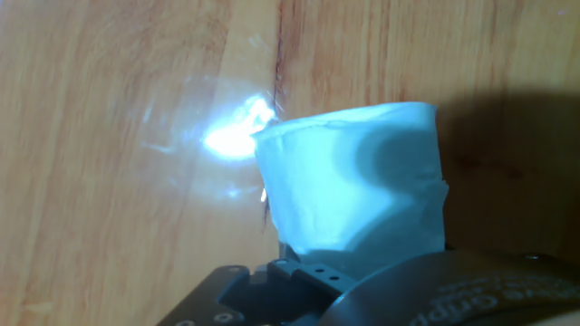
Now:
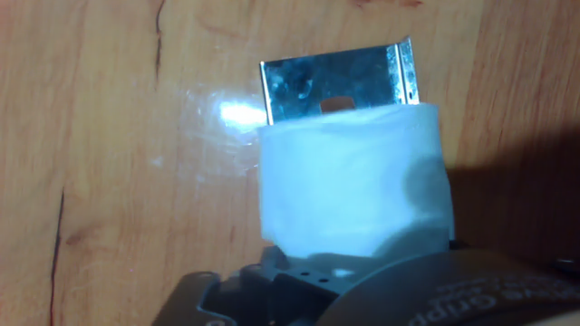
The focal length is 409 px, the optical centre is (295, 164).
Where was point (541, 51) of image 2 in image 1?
out of view
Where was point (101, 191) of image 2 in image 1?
out of view
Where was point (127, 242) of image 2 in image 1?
out of view
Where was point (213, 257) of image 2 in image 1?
out of view
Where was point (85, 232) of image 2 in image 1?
out of view
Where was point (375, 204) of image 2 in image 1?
out of view
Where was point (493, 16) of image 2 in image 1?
out of view
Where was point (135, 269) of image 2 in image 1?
out of view
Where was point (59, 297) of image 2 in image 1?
out of view
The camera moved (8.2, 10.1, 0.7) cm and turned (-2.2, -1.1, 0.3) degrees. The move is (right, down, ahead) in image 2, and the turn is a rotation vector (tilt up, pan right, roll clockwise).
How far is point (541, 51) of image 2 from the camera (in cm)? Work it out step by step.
Same point in image 1: out of view, so can't triangulate
Depth ≈ 29.0 cm
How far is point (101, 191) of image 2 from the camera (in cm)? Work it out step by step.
Same point in image 1: out of view, so can't triangulate
Depth ≈ 30.4 cm
